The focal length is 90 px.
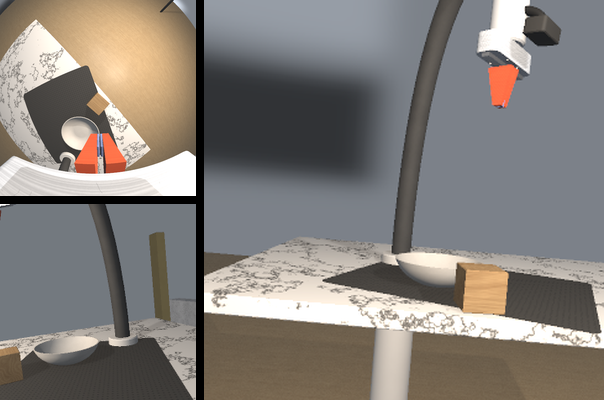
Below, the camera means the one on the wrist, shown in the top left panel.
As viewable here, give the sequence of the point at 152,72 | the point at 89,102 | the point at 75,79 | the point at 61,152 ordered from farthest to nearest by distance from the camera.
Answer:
the point at 152,72
the point at 61,152
the point at 75,79
the point at 89,102

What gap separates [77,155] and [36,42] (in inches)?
25.87

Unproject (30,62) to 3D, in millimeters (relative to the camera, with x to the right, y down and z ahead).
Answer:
(-358, -187, 373)

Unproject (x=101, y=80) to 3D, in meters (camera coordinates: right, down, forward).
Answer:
(0.046, -0.238, 1.254)

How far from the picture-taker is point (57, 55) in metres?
0.380

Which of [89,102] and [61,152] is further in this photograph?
[61,152]

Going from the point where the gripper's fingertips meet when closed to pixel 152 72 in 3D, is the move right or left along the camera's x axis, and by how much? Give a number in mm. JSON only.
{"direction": "right", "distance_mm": 876}

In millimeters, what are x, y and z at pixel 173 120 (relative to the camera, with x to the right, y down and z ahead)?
(1524, 449, 1389)

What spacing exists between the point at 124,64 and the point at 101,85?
1.503 feet

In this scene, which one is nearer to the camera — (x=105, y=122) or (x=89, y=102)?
(x=89, y=102)

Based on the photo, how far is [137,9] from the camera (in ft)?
3.790

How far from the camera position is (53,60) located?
0.382 metres

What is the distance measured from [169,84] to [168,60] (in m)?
0.475

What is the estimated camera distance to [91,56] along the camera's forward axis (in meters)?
1.216

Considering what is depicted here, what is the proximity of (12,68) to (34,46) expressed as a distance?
0.201 meters

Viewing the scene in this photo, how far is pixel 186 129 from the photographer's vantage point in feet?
4.764

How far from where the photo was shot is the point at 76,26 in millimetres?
1152

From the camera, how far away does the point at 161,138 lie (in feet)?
4.611

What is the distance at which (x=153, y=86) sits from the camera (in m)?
1.301

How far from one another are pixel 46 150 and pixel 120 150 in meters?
0.427

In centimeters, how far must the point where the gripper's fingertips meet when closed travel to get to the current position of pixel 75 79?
33.8

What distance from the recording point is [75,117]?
36.5 cm

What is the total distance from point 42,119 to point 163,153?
2.368 meters

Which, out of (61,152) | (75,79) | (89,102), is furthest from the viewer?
(61,152)

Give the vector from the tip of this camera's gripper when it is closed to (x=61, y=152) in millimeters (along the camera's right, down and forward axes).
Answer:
(-205, 254, 325)

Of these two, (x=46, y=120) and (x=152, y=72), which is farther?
(x=152, y=72)

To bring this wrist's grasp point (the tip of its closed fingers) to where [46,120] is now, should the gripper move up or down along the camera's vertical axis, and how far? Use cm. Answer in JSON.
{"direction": "down", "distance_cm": 6.6}
